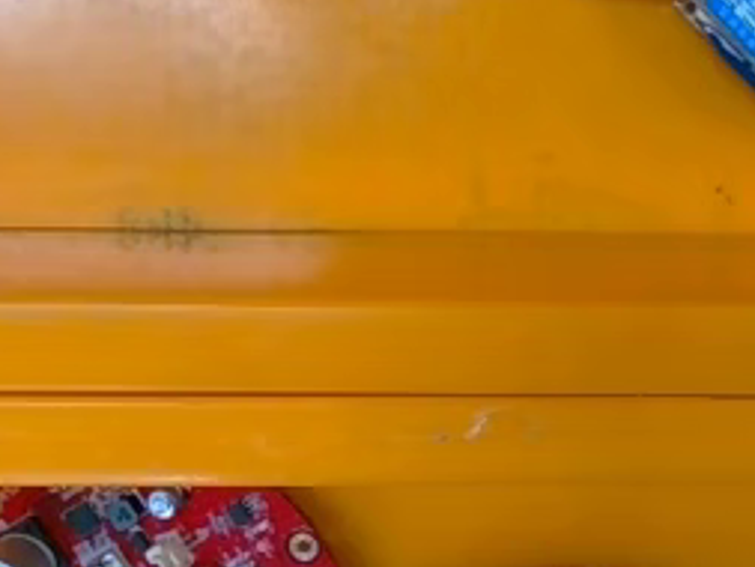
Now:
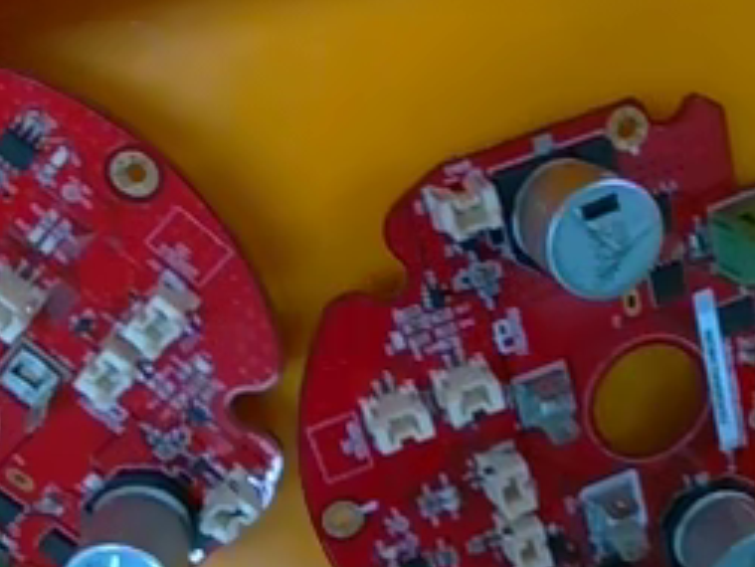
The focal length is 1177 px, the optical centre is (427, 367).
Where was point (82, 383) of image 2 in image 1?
out of view
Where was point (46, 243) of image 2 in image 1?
out of view
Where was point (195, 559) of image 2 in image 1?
out of view
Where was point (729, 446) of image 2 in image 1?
out of view
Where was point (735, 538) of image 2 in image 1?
out of view
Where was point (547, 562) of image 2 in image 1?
out of view
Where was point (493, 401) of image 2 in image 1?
out of view
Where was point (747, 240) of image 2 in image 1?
out of view
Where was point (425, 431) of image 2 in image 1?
out of view
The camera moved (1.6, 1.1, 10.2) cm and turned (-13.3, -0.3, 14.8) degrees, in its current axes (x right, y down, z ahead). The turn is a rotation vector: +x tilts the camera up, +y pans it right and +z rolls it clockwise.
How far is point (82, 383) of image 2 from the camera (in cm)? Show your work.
In image 1: out of view, so can't triangulate
Depth ≈ 16.1 cm
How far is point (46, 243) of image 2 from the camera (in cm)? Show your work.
In image 1: out of view, so can't triangulate
Depth ≈ 15.7 cm
